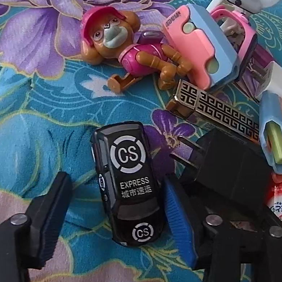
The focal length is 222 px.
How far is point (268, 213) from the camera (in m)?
0.104
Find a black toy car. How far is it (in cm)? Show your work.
Position in the image: (128, 182)
Endpoints: (100, 191), (155, 178)
Size in the image = √((155 − 100)² + (191 − 178)²) = 57 px
Physical size ≈ 3.0 cm
Depth = focal length × physical size / size in the image = 222 × 3.0 / 57 = 11.7 cm
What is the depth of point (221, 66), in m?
0.138
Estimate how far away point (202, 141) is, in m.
0.129
